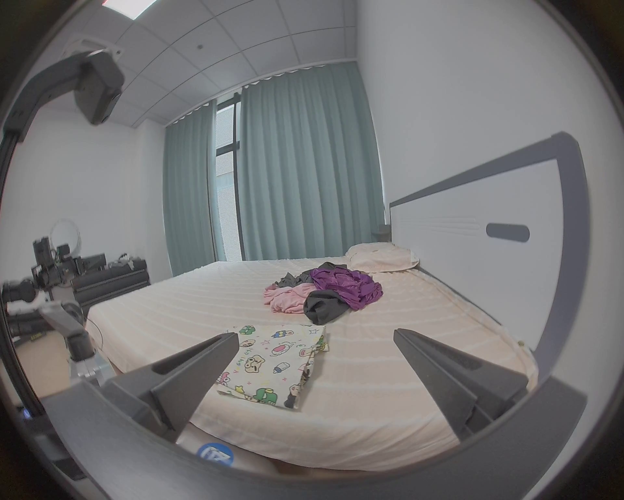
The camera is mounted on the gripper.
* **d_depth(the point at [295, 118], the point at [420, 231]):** 0.9 metres
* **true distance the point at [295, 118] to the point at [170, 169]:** 2.2 metres
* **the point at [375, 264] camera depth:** 1.0 metres
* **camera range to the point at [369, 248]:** 1.3 metres
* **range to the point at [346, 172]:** 1.8 metres
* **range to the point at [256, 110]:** 1.8 metres
